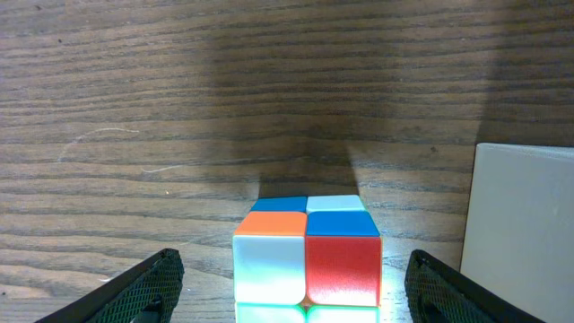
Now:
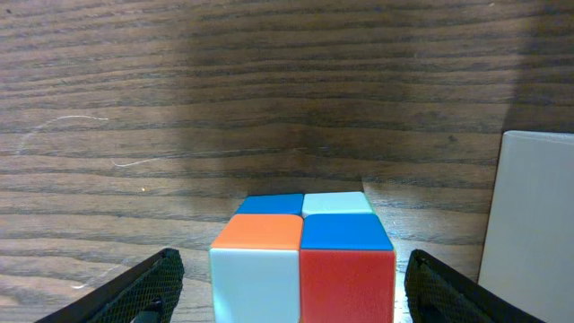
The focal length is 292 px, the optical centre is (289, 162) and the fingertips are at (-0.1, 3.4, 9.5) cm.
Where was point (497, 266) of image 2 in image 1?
[476, 261]
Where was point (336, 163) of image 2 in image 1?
[335, 170]
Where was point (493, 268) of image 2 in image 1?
[471, 261]
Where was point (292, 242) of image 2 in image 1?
[299, 231]
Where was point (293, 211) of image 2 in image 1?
[299, 209]
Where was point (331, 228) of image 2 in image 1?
[330, 221]
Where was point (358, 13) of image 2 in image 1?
[353, 44]
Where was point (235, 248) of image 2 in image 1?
[253, 235]
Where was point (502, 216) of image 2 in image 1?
[480, 218]
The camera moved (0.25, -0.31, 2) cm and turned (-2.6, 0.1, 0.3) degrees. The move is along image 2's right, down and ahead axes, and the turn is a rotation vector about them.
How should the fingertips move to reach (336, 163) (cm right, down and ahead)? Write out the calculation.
Match in image 1: (335, 170)
Lens distortion: small
Corrected for the turn = (335, 170) rotated by (2.6, -0.1, -0.3) degrees = (334, 157)
Parallax in y = 157 - 163 = -6 px, too small to triangulate
Depth ≈ 12.0 cm
Right of the camera = (x - centre x) * depth / focal length = (336 - 289) * 12.0 / 292 = 1.9 cm
Down from the camera = (y - centre y) * depth / focal length = (163 - 162) * 12.0 / 292 = 0.0 cm
Offset = (right, down, depth) - fingertips = (1.9, 0.0, 12.0) - (-0.1, 3.4, 9.5) = (2.0, -3.4, 2.5) cm
Would closing now pinch that exact spot? no
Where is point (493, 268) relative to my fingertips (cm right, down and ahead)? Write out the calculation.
Match in image 1: (471, 261)
Lens distortion: small
Corrected for the turn = (471, 261) rotated by (2.6, -0.1, -0.3) degrees = (468, 245)
Parallax in x = 468 - 493 = -25 px
Pixels from centre = 468 - 289 = 179 px
Depth = (focal length * move right - pixels from centre * move ahead) / parallax = (292 * 0.25 - 179 * 2) / (-25) = (73 - 358) / (-25) = -285 / (-25) = 11.4 cm
Right of the camera = (x - centre x) * depth / focal length = (493 - 289) * 11.4 / 292 = 8.0 cm
Down from the camera = (y - centre y) * depth / focal length = (268 - 162) * 11.4 / 292 = 4.1 cm
Offset = (right, down, depth) - fingertips = (8.0, 4.1, 11.4) - (-0.1, 3.4, 9.5) = (8.1, 0.7, 1.9) cm
Would closing now pinch that exact spot? no
